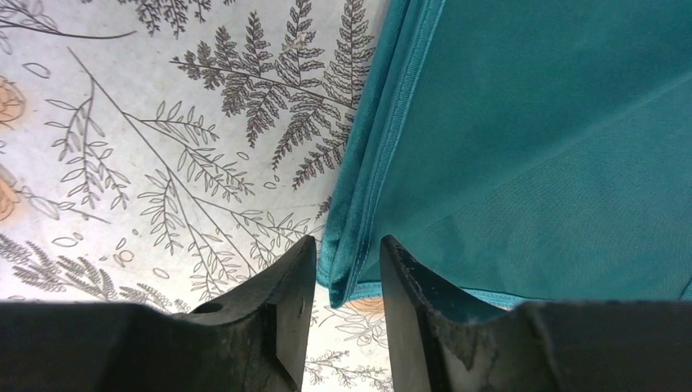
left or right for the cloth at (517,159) right
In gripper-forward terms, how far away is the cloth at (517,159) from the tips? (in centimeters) About 3.5 cm.
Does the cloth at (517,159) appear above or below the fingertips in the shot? Above.
